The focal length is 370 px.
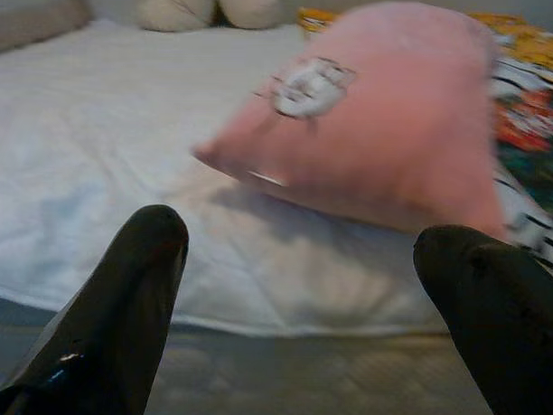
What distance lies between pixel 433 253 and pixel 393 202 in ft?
0.622

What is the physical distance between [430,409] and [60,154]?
523 mm

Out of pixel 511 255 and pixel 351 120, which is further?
pixel 351 120

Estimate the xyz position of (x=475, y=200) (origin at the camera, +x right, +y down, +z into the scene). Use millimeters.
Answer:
(144, -5, 263)

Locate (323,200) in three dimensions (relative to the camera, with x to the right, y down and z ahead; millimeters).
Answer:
(40, -6, 308)

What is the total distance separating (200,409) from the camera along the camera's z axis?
1.281 ft

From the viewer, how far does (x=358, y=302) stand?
32.4 cm

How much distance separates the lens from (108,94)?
2.070 ft

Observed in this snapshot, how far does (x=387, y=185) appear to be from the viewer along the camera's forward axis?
27.5 centimetres

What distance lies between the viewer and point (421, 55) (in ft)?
1.114

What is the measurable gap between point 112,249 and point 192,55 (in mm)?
855

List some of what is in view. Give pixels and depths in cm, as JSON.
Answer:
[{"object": "pink pillow", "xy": [375, 145], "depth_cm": 27.8}]

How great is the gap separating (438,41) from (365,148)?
17.7 cm

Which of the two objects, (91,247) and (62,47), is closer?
(91,247)

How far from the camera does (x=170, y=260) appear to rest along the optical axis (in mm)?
86

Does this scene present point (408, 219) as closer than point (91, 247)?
Yes

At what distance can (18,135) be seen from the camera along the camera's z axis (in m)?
0.495

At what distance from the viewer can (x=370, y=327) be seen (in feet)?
1.079
